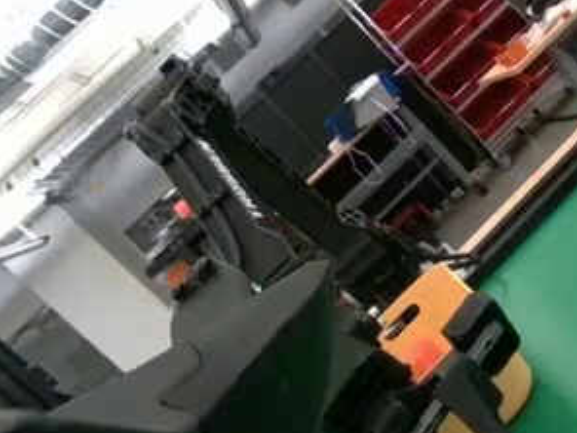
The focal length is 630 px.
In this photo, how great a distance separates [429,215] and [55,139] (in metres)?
2.384

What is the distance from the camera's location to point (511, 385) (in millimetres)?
456

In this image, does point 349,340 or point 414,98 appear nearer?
point 349,340

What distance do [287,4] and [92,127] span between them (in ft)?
4.807

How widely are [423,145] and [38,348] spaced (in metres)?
2.796

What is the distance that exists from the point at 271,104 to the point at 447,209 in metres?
1.277

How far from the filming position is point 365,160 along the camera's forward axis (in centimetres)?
388.1

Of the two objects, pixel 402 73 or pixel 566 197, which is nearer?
pixel 566 197

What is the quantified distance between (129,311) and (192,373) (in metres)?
4.545

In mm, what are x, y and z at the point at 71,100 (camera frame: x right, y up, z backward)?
(-1273, 706, -4089)

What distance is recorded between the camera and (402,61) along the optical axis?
3.538 metres

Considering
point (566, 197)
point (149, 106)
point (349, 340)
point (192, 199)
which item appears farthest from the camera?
point (566, 197)

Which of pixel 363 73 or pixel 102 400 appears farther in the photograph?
pixel 363 73

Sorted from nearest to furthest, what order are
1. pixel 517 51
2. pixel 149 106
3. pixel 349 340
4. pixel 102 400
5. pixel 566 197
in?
pixel 102 400 < pixel 349 340 < pixel 149 106 < pixel 566 197 < pixel 517 51

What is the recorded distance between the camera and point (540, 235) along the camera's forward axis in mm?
663

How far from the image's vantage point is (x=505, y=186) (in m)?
3.491

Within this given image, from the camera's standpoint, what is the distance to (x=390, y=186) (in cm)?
389.1

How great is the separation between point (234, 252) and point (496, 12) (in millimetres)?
3308

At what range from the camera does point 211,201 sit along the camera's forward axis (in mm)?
525

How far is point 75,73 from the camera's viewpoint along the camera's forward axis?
407.9cm

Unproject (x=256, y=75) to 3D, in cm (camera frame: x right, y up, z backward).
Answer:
(-19.7, 93.4, -424.4)

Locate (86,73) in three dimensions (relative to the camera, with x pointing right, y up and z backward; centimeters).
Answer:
(-118.8, 87.4, -408.0)

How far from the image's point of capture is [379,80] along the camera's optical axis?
3.615 metres
